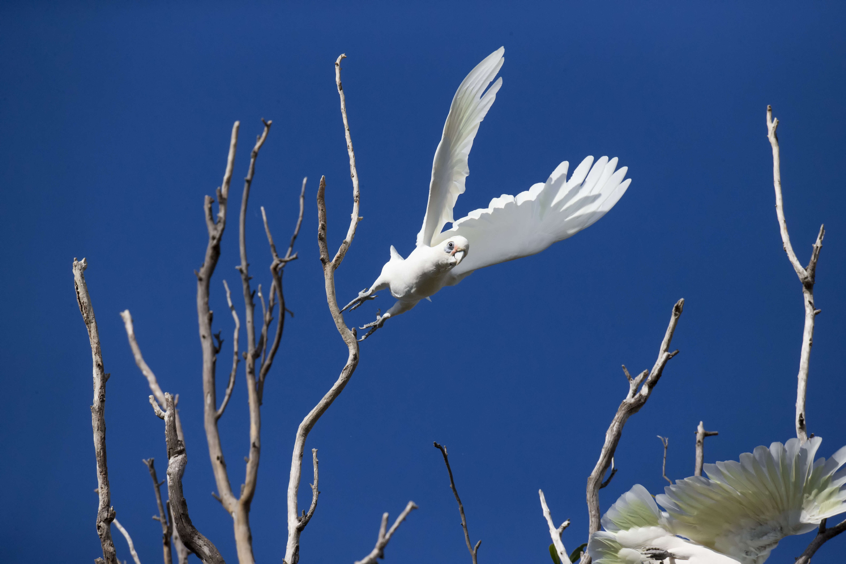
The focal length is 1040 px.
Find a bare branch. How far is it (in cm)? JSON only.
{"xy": [802, 278], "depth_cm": 131.6}
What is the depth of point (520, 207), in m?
1.406
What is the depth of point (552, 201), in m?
1.437
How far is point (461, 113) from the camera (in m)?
1.329
